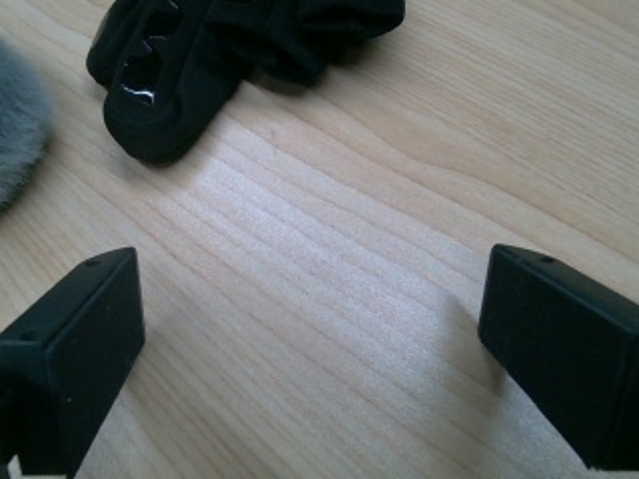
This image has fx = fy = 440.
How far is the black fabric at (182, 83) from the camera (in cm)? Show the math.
Physical size ≈ 3.3 cm
Opposite edges: (119, 58), (225, 100)
Size in pixels = sqrt((225 - 119)^2 + (100 - 58)^2) = 114 px
Distance from the camera = focal length * physical size / size in pixels = 440 * 3.3 / 114 = 12.7 cm
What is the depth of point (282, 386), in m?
0.098
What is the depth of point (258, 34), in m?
0.126
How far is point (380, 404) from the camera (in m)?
0.096
